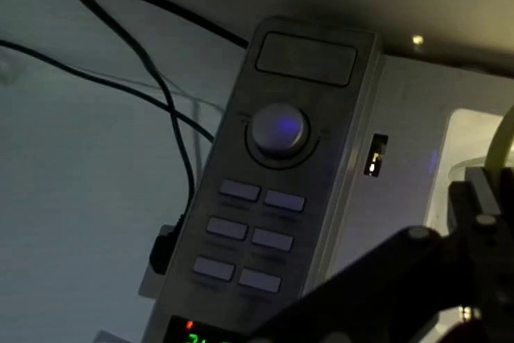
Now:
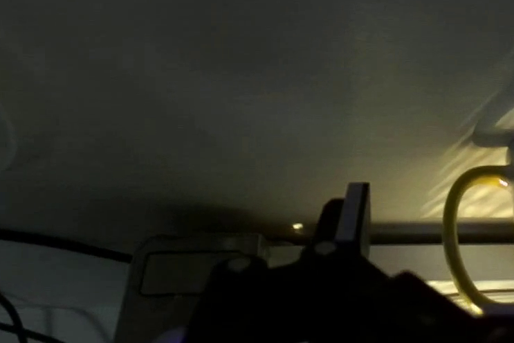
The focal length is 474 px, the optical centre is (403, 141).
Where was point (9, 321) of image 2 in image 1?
[164, 100]
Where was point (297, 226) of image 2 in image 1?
[416, 40]
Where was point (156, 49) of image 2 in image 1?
out of view
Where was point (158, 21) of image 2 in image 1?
out of view
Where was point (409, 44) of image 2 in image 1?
out of view
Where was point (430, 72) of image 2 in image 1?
out of view
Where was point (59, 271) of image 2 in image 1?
[199, 57]
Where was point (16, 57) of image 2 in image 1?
out of view
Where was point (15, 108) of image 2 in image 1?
out of view
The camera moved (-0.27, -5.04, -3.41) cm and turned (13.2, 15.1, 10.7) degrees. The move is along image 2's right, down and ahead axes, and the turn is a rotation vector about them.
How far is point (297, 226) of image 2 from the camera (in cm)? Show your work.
Same point in image 1: (416, 40)
Lens distortion: small
With the camera's turn undone = (416, 40) rotated by (-13.2, -15.1, -10.7) degrees = (281, 160)
Shift in y = 160 - 226 = -66 px
Pixels from centre = 160 - 141 = 19 px
Depth = (focal length * move down - pixels from centre * move ahead) / shift = (474 * (-5.04) - 19 * (-3.41)) / (-66) = (-2388.96 - (-64.79)) / (-66) = -2324.17 / (-66) = 35.2 cm
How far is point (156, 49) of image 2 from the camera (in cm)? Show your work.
Same point in image 1: out of view, so can't triangulate
Depth by eye: about 17.8 cm
